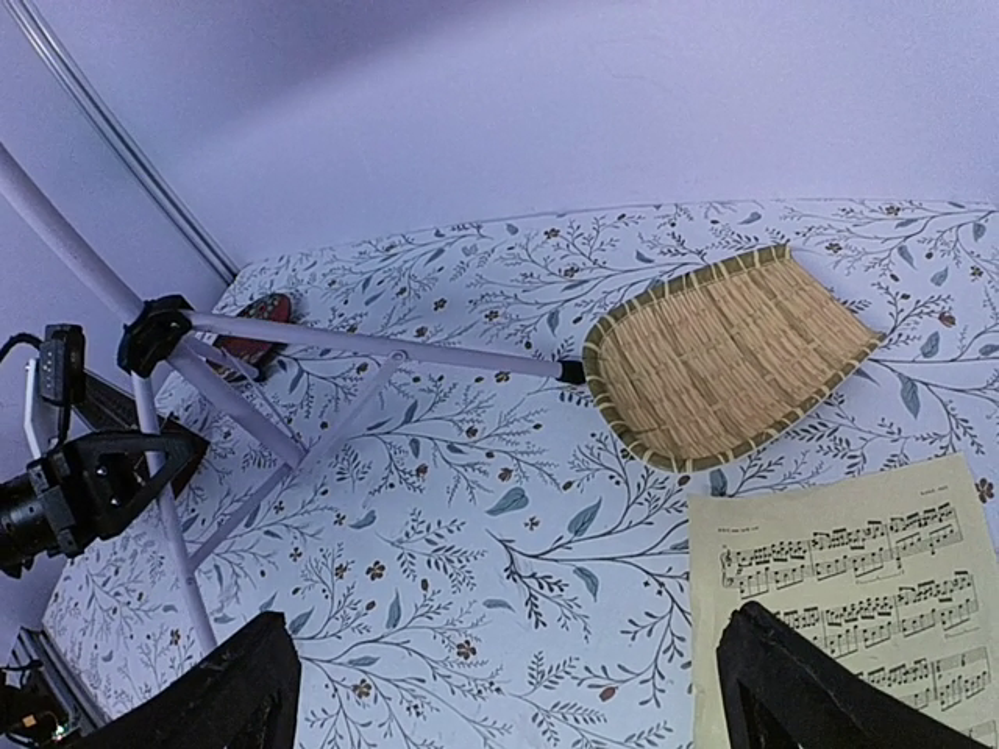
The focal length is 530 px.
The side offset from the fingertips to the yellow woven basket at (709, 362) works out to 15.9 centimeters right.
Ignoring sideways offset, the yellow woven basket at (709, 362) is ahead of the fingertips along the tool axis by 29.2 centimeters.
